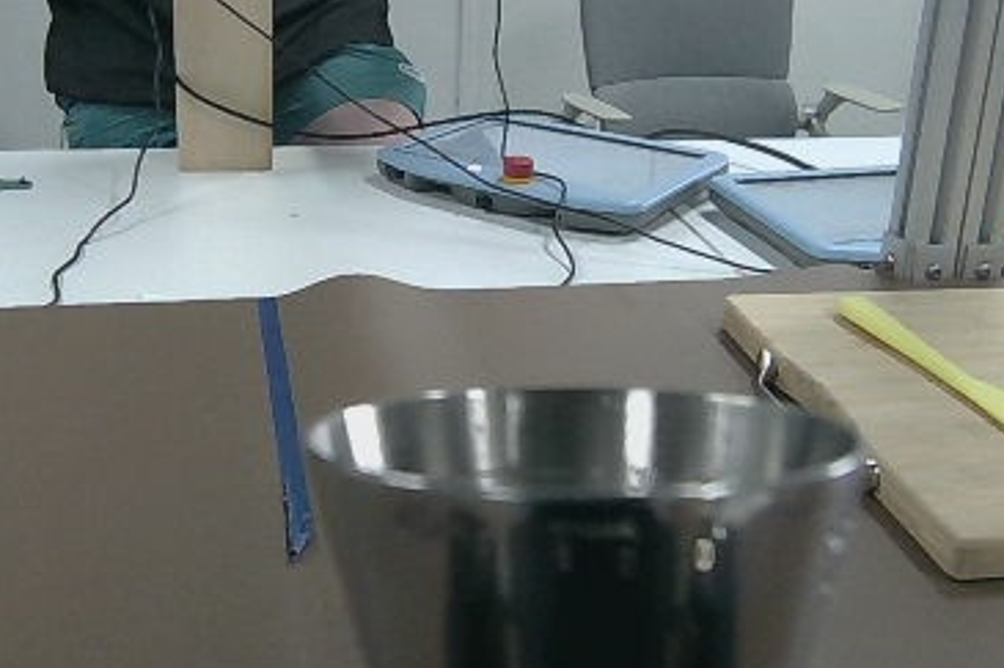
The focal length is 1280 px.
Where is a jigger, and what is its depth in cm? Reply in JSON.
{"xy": [584, 570], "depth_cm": 18.2}
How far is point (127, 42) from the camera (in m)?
1.539
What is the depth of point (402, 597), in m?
0.196
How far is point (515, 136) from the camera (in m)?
1.331
